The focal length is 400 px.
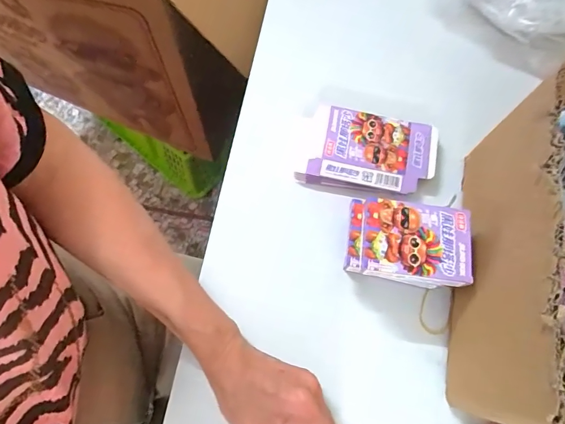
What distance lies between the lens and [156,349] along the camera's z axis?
46.8 cm

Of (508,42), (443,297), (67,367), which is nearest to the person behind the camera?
(67,367)

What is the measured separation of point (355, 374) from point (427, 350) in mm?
72

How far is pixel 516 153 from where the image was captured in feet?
1.113

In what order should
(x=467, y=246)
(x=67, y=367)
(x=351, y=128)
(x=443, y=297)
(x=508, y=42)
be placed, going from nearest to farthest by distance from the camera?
(x=67, y=367) → (x=467, y=246) → (x=443, y=297) → (x=351, y=128) → (x=508, y=42)

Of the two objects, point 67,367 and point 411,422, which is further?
point 411,422

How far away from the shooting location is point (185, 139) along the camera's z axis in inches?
35.28

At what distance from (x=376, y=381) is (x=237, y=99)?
48.4 cm

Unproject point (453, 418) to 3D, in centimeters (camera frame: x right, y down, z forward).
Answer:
(15.2, 18.3, 35.6)

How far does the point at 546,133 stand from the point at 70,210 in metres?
0.350

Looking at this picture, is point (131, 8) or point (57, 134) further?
point (131, 8)

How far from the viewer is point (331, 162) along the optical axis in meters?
0.418

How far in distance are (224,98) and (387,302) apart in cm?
45.1

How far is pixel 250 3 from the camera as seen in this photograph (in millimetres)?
1035

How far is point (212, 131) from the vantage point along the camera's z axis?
0.817m

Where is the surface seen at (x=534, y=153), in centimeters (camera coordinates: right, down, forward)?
(18.6, -4.3, 29.6)

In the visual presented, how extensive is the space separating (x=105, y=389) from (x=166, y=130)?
61.9cm

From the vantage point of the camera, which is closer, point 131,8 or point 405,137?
point 405,137

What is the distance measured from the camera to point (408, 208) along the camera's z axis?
1.159 feet

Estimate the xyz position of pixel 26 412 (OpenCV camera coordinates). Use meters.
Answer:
(-0.164, 0.128, 0.256)

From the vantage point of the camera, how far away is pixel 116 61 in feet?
2.235

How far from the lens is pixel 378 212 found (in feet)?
1.148

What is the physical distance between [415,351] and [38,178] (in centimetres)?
34.9
